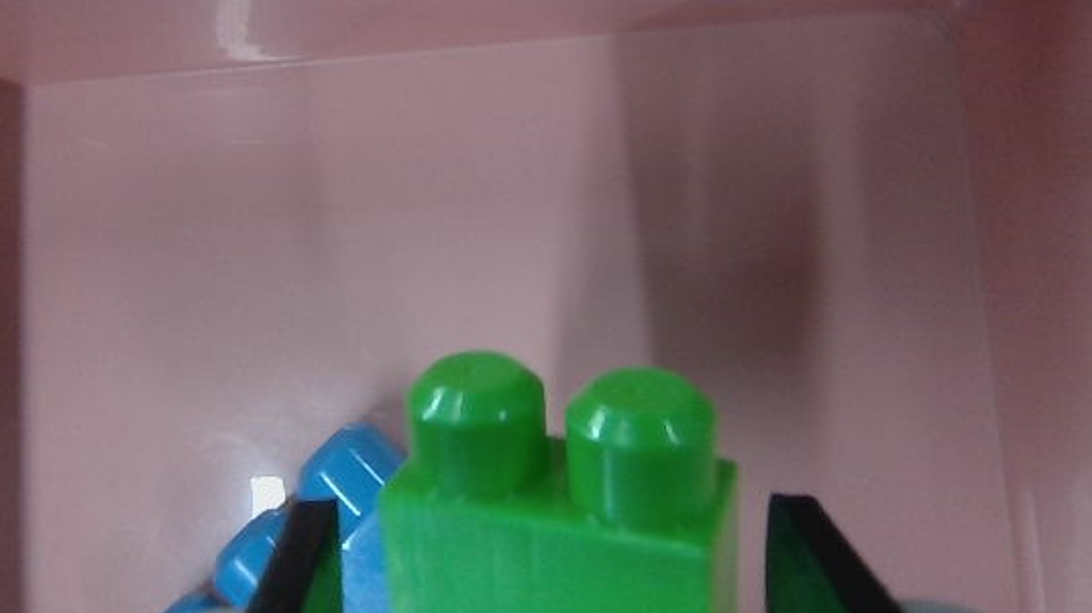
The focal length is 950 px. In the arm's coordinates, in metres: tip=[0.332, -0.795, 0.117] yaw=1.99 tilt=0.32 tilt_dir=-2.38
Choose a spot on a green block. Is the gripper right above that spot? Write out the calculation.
Green block: pixel (569, 534)
Where the gripper would land: (550, 538)
Error right in the image ~ 0.003 m
Error up in the image ~ 0.003 m
Image right, in the arm's axes = (cos(yaw), sin(yaw)) = (cos(1.99), sin(1.99)) = (-0.407, 0.913)
Image up, in the arm's axes = (-sin(yaw), cos(yaw)) = (-0.913, -0.407)
Move = error right * image right + error up * image up = 0.003 * (-0.407, 0.913) + 0.003 * (-0.913, -0.407) = (-0.004, 0.002) m
Target = tip + move = (0.332, -0.795) + (-0.004, 0.002) = (0.328, -0.793) m
Length of the move = sqrt((-0.004)**2 + 0.002**2) = 0.004 m
Lined up (within 0.02 m)? 0.004 < 0.02, so yes
